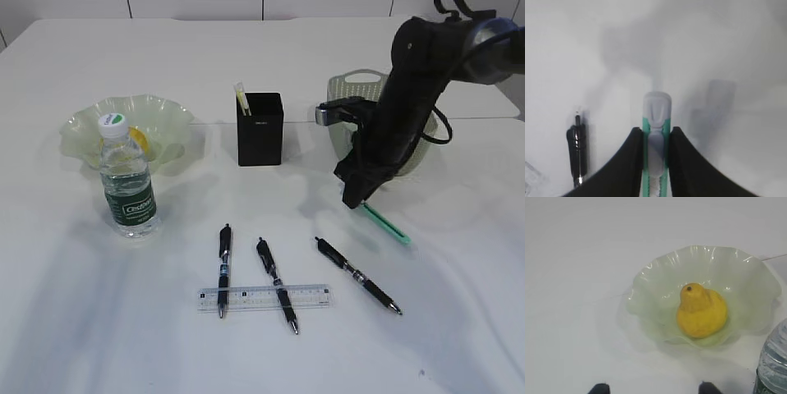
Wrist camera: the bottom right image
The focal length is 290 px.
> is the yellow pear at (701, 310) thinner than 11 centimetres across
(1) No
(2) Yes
2
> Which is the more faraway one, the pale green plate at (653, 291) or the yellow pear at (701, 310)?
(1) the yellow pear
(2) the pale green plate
2
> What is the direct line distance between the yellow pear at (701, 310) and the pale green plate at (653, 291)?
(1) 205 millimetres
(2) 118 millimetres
2
